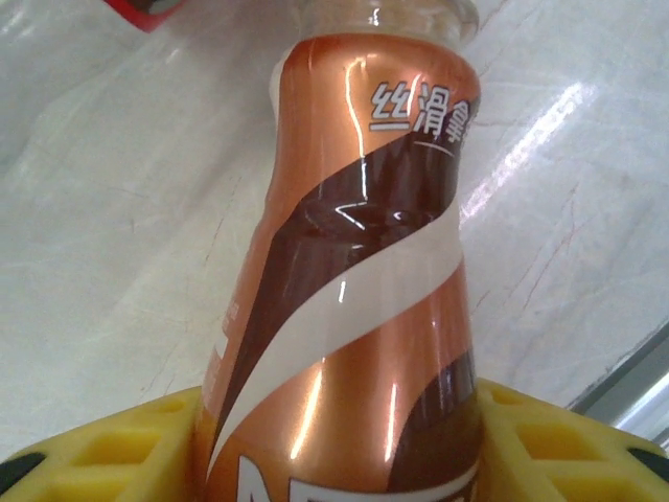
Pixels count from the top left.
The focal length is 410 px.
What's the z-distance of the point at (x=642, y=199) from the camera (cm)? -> 10.4
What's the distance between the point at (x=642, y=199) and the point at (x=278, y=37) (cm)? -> 9.9
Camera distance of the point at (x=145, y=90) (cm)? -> 9.3
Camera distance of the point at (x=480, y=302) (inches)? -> 4.3
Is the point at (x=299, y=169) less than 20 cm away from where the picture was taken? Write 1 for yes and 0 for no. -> 1
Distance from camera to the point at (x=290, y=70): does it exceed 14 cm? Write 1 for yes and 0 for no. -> 0
